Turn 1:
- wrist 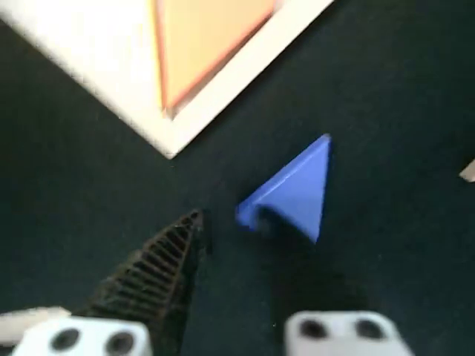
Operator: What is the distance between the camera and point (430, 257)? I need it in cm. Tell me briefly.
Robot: Point (430, 257) sits about 15.5 cm away.
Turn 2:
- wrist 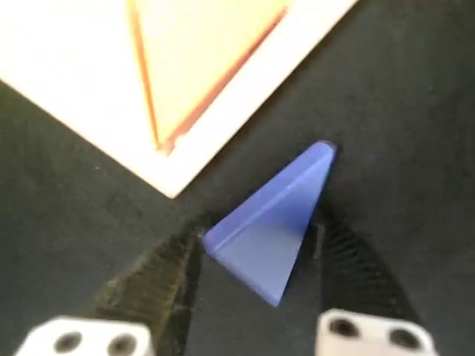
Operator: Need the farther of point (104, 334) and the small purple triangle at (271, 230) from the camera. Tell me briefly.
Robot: The small purple triangle at (271, 230) is the more distant one.
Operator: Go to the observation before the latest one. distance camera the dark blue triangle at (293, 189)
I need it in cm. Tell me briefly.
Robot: Roughly 13.3 cm.
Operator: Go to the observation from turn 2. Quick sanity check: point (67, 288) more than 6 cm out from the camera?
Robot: Yep
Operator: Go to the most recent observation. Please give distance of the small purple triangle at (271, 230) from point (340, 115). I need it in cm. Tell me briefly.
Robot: About 4.3 cm.
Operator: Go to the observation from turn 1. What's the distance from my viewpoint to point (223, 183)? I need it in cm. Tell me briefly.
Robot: That's 13.9 cm.
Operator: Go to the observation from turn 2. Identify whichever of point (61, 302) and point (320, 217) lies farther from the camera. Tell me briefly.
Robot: I think point (61, 302).
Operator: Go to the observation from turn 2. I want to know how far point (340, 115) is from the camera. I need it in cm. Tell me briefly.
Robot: 9.9 cm from the camera.
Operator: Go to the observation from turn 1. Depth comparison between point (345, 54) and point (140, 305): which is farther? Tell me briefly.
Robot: Point (345, 54) is the more distant one.
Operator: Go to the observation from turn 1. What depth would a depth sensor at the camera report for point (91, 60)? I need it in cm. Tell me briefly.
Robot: Point (91, 60) sits about 11.4 cm away.
